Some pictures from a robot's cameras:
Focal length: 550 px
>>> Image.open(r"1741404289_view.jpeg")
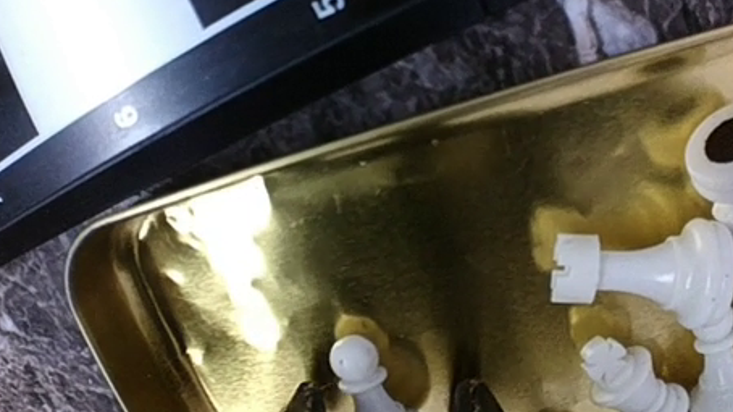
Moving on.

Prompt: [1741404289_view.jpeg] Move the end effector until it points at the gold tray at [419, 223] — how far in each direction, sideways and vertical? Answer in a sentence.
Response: Getting the TCP in line with the gold tray at [419, 223] takes 0.5 centimetres to the right and 3.6 centimetres up.

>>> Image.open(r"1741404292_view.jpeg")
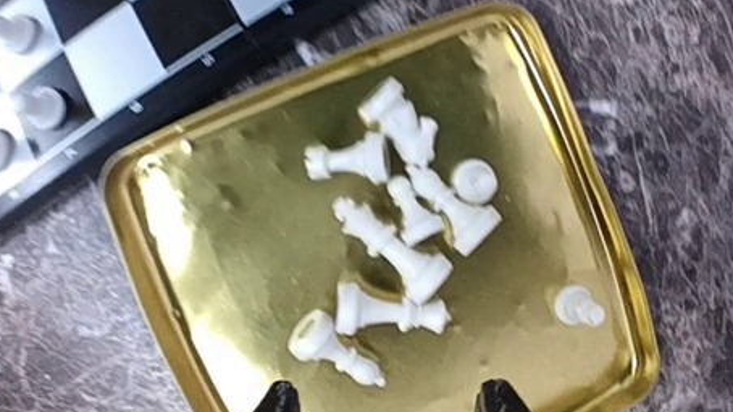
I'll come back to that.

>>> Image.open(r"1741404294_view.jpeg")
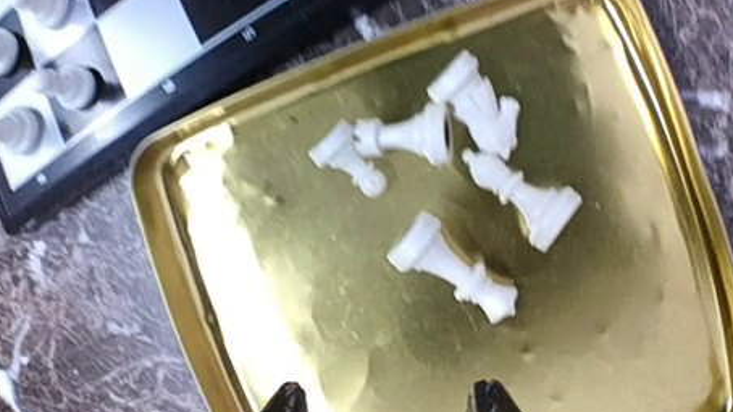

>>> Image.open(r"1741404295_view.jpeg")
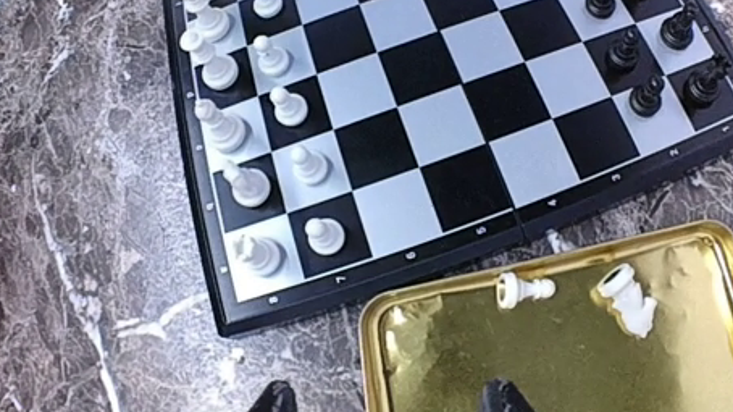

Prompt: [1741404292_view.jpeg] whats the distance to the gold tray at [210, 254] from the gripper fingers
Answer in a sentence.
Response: The gap from the gripper tips to the gold tray at [210, 254] is around 12.4 centimetres.

